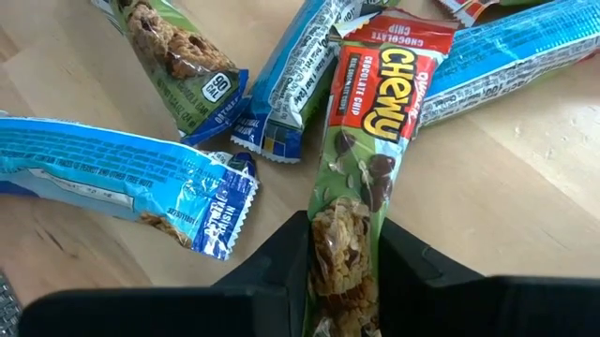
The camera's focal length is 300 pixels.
Tell me the depth offset from the point at (382,301) to the point at (206,77). (Unit: mm)
35 mm

What's the depth to the point at (192,223) (mm)?
103 mm

So how far is the point at (276,109) from the yellow-green cookie bar seen at (165,47) (mm)?
52 mm

For this image, determine the depth of the yellow-green cookie bar seen at (165,47). (Unit: mm)
118 mm

the depth at the point at (83,168) (mm)?
104 mm

Please give distance of the point at (192,223) from the point at (526,54). (Unit: mm)
126 mm

